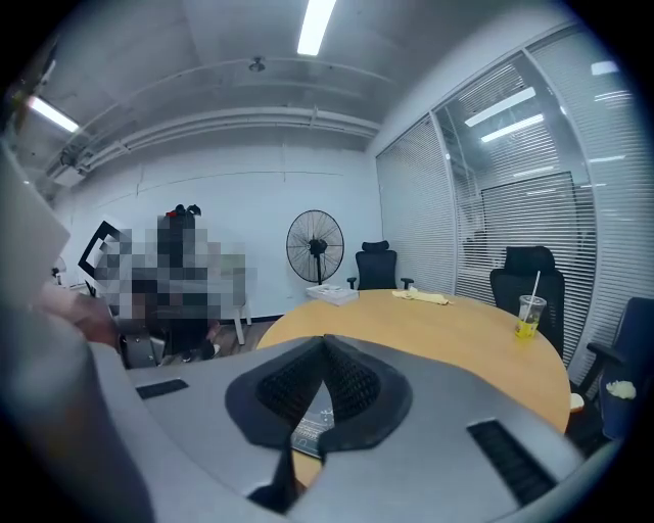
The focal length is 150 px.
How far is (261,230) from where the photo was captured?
1.939 m

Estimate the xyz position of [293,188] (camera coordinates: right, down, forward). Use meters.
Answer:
(-0.448, -0.960, 2.023)

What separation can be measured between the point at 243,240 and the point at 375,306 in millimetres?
1841

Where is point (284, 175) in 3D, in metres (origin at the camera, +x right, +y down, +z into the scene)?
(-0.580, -1.155, 1.982)

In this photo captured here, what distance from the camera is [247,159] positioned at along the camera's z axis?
1.829 meters

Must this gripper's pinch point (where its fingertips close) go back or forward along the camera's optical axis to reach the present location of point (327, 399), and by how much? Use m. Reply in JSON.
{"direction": "forward", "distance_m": 0.114}

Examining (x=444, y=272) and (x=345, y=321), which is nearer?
(x=345, y=321)

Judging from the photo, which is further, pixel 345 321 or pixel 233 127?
pixel 233 127

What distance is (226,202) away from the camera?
1794 mm

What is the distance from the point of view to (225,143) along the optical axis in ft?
5.617

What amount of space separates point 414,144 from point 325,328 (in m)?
1.954

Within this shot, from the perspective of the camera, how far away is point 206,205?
171.9 cm

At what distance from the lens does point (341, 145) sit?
2.177 metres

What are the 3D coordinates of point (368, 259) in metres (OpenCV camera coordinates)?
(0.520, 0.035, 1.841)

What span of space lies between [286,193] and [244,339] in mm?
1937

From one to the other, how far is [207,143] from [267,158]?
3.288ft

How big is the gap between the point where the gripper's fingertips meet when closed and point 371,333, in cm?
43.1

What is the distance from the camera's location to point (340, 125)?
1.750 meters

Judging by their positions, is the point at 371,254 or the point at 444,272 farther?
the point at 371,254

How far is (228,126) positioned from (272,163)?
2.612 ft

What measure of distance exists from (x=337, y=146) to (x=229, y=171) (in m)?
1.683

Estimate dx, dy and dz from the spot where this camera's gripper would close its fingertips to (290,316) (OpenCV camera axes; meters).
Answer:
(-0.140, 0.195, 0.508)

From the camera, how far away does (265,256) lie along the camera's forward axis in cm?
196.9

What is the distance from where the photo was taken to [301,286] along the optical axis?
82.89 inches

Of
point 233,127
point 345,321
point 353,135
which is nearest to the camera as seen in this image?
point 345,321

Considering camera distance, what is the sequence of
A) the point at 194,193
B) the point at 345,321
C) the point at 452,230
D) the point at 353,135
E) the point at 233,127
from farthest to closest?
the point at 353,135, the point at 194,193, the point at 233,127, the point at 452,230, the point at 345,321

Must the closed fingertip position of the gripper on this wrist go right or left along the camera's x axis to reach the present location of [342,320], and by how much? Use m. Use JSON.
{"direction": "right", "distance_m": 0.072}
